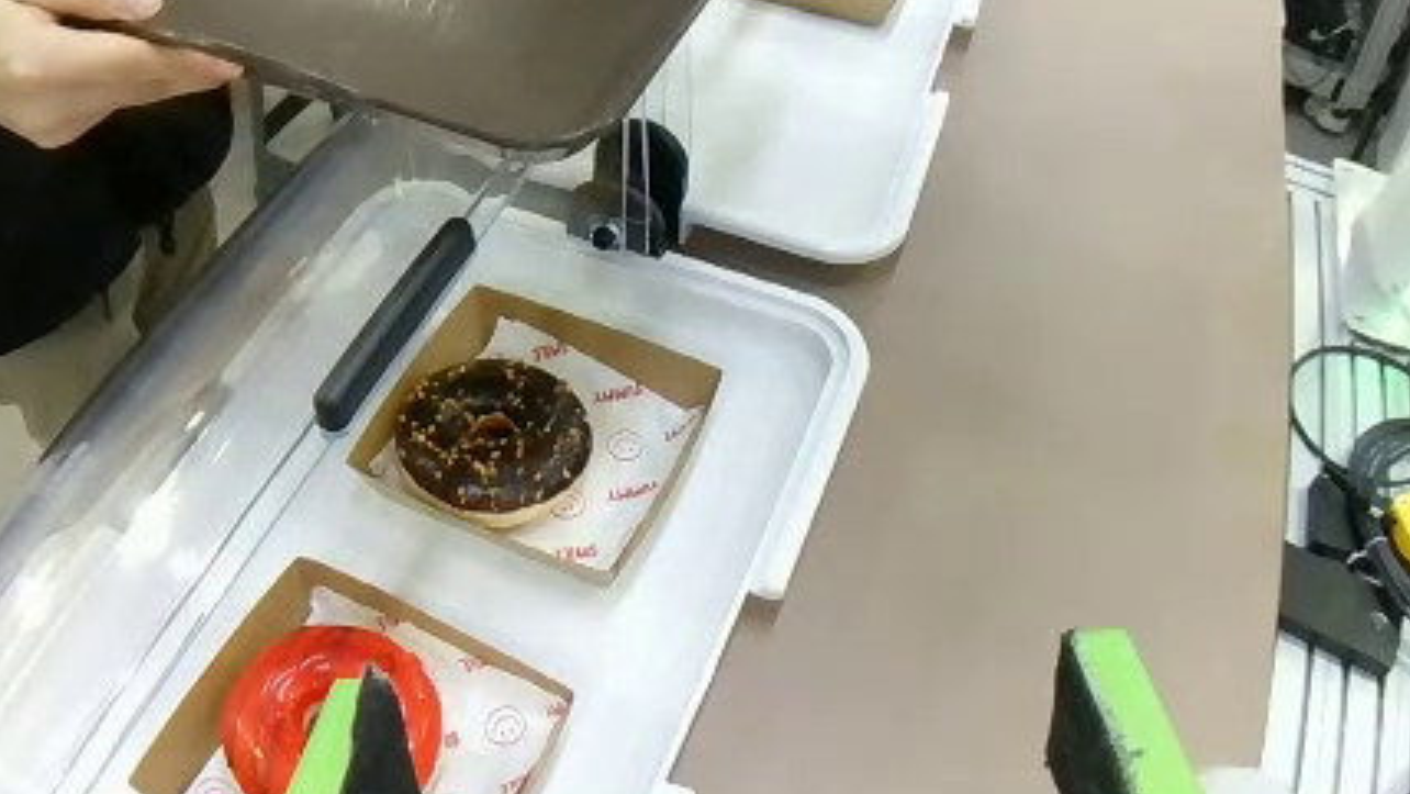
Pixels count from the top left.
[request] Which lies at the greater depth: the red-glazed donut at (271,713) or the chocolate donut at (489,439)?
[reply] chocolate donut
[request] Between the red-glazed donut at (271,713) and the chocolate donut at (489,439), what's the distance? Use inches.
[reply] 6.6
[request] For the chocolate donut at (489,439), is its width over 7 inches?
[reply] No.
